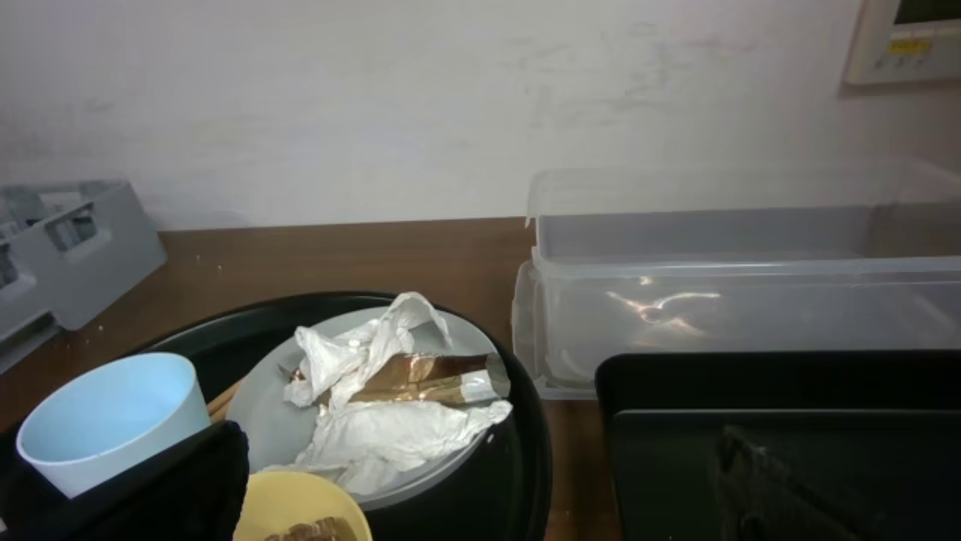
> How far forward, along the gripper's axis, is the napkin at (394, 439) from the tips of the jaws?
16.7 cm
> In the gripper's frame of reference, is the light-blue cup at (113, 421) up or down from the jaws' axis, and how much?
Down by 11.8 cm
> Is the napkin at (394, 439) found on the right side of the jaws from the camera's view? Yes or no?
No
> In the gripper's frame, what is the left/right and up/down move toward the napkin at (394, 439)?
Left by 5.4 cm, then down by 15.8 cm
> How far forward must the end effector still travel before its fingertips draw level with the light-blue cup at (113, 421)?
13.7 cm
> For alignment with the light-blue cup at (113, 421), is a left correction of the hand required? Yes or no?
Yes
